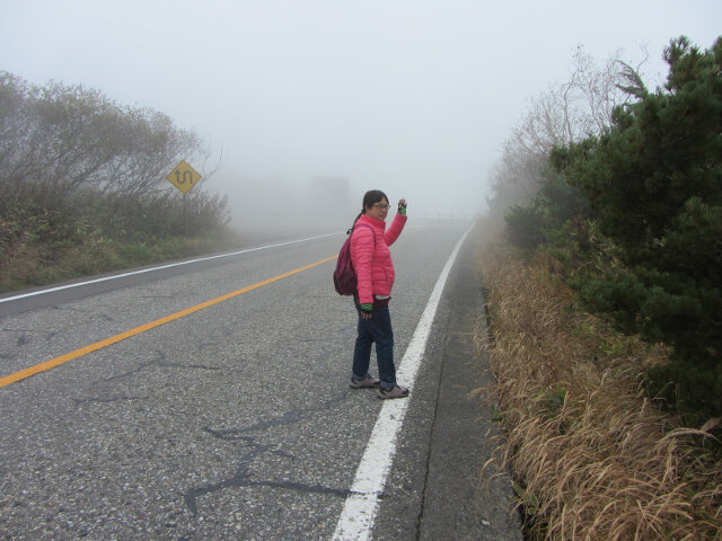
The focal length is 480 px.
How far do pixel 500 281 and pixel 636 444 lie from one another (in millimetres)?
4961

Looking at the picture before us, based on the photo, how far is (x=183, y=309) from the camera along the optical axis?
6.11m

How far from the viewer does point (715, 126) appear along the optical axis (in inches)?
98.7

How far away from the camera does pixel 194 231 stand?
46.9 feet

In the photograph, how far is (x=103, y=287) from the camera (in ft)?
24.7

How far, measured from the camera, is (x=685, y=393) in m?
2.43

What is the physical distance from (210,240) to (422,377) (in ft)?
37.4

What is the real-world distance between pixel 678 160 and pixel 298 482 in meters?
2.57

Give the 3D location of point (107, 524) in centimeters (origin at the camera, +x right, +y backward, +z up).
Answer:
(-111, -211, -112)

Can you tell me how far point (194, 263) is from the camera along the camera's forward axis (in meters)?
10.6

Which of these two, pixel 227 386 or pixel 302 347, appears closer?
pixel 227 386

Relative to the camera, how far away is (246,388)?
3.60 meters

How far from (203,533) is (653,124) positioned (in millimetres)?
2916

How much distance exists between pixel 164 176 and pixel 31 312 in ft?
30.7

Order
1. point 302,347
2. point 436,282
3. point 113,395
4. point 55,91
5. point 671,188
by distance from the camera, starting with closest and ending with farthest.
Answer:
point 671,188, point 113,395, point 302,347, point 436,282, point 55,91

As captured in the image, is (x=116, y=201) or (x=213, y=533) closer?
(x=213, y=533)

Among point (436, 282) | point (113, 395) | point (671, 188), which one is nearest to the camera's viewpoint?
point (671, 188)

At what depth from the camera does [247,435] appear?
290 centimetres

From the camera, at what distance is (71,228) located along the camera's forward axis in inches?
390

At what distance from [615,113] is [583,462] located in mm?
2105

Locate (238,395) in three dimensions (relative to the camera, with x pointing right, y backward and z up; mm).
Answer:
(-887, -3480, -904)

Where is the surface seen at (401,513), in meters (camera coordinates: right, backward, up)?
(0.19, -2.23, -1.13)

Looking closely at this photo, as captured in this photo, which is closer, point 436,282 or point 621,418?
point 621,418
